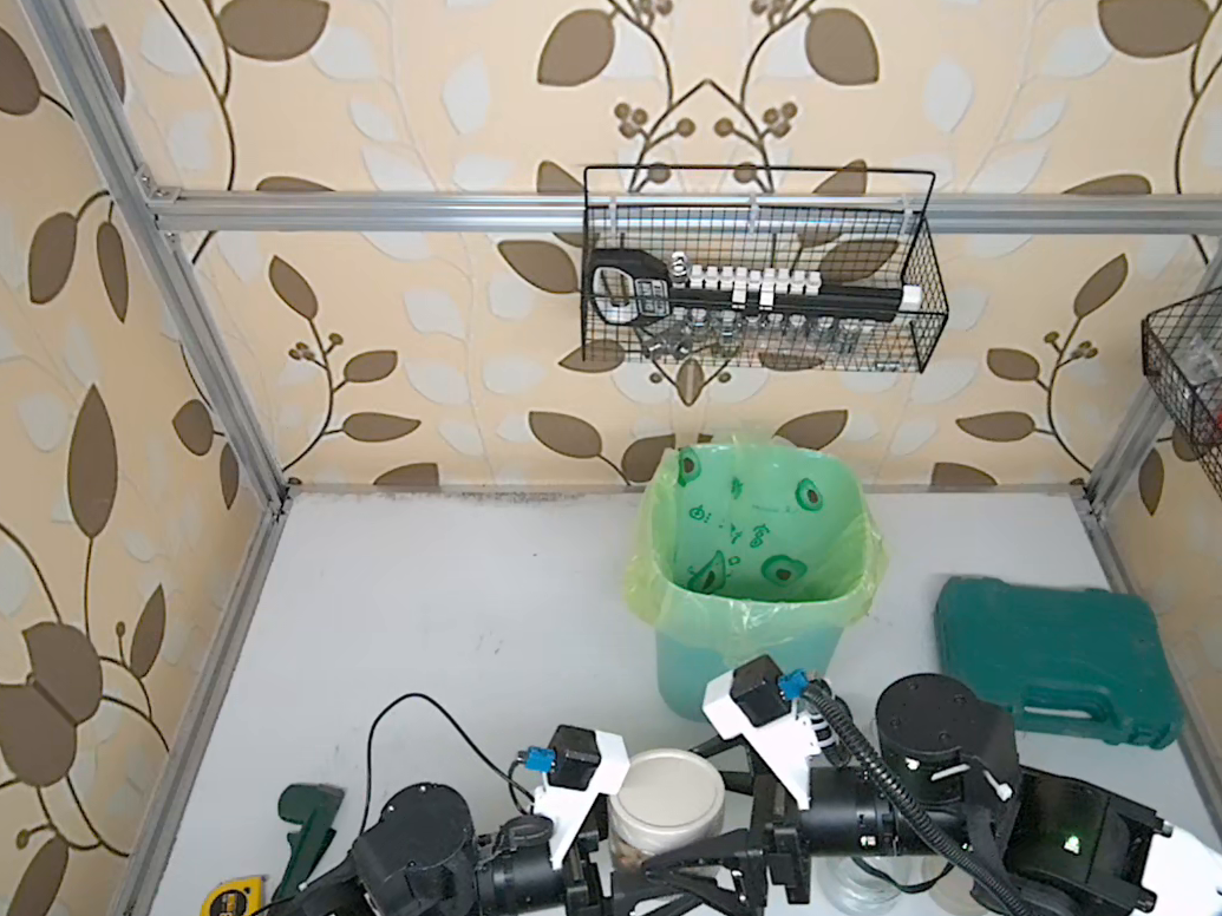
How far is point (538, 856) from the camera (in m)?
0.579
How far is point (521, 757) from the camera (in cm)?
54.4
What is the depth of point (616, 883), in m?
0.557
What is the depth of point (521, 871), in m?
0.575
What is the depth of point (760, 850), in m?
0.514
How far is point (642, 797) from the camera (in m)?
0.583
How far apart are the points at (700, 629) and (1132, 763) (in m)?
0.537
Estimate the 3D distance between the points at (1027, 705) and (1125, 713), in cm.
9.8
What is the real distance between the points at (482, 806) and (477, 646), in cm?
49.0
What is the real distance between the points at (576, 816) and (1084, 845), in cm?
29.4
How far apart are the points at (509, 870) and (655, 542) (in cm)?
35.6
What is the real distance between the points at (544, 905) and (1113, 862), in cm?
34.6
